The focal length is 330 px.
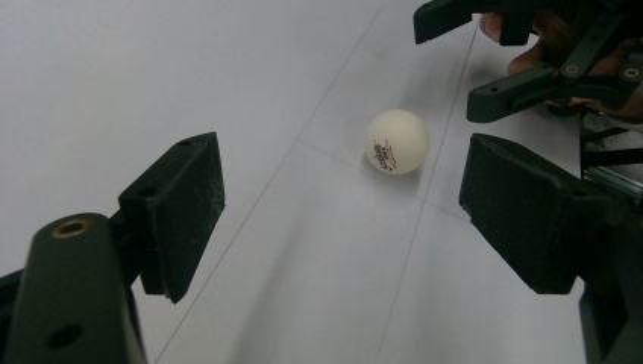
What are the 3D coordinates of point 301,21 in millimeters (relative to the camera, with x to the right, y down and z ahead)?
(-18, -141, 289)

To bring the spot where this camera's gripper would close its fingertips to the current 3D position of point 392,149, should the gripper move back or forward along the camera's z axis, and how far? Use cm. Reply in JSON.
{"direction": "forward", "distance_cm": 8.1}

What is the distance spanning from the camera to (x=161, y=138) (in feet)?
0.659

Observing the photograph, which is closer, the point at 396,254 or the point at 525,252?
the point at 525,252

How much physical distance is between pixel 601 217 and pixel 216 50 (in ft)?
0.830

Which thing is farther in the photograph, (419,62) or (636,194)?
(636,194)

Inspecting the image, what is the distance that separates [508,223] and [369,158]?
0.404 feet

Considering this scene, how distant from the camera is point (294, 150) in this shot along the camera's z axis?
0.215 metres

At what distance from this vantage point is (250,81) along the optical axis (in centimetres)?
24.0

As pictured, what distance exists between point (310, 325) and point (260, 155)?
0.342 feet

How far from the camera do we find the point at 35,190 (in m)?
0.171

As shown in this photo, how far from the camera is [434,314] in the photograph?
17.5cm

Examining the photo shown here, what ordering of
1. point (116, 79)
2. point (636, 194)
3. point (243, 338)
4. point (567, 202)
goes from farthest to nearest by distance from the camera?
point (636, 194), point (116, 79), point (243, 338), point (567, 202)

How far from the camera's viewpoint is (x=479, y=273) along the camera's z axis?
0.192m

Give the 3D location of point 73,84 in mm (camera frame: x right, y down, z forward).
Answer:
(-159, -63, 210)

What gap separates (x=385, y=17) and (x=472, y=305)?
0.875ft

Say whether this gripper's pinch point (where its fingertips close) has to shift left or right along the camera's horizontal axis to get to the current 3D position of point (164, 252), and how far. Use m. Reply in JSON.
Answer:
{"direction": "left", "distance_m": 0.040}

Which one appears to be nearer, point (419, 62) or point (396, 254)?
point (396, 254)

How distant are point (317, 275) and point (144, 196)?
0.117 metres

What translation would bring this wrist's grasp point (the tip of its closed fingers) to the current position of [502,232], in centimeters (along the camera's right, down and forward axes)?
(4.5, 1.8, -1.9)

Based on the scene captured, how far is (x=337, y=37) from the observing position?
0.288 m

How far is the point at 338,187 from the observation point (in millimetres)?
206

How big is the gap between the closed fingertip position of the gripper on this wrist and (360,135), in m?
0.129

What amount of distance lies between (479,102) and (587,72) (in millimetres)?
53

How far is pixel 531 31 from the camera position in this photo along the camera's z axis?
0.802 feet

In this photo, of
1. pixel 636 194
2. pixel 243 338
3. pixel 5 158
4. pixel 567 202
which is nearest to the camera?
pixel 567 202

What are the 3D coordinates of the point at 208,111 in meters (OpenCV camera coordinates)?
(-0.075, -0.047, 0.219)
